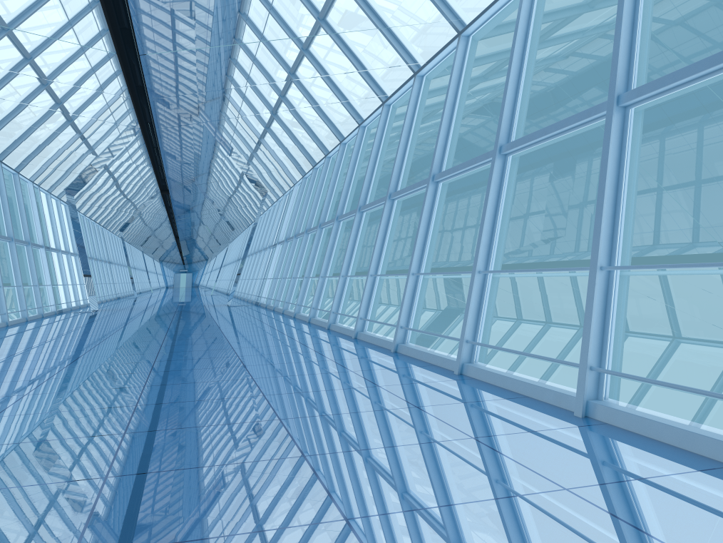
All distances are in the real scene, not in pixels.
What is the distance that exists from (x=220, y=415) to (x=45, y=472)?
1.41 meters

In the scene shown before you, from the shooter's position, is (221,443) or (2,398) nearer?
(221,443)

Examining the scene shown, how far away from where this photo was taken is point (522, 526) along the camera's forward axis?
2.72m

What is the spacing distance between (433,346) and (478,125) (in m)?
14.6

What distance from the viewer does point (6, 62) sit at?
25.8 feet

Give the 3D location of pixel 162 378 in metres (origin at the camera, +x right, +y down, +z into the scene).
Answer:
(-2.01, 1.02, 6.74)

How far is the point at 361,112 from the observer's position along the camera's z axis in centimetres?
1302

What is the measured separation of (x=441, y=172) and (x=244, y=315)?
10439mm

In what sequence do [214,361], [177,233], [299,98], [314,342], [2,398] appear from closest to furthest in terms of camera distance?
[2,398]
[214,361]
[314,342]
[299,98]
[177,233]

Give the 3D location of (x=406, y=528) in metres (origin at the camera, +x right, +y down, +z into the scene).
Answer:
(0.17, 0.94, 2.74)

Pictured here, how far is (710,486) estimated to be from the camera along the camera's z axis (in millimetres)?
3079

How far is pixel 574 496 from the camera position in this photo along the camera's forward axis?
3020mm

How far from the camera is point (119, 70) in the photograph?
7.46m

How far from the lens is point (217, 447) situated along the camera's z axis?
4006 mm

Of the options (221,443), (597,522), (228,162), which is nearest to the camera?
(597,522)

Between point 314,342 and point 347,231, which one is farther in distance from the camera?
point 347,231

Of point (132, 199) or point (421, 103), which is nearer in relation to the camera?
point (132, 199)

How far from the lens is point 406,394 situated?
5481 millimetres

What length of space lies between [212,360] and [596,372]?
4.93m

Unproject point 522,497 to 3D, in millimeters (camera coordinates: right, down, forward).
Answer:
(694, 925, 3024)

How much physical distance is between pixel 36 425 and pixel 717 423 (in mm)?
50147

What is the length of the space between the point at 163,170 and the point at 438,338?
1773 cm

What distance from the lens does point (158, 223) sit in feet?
100
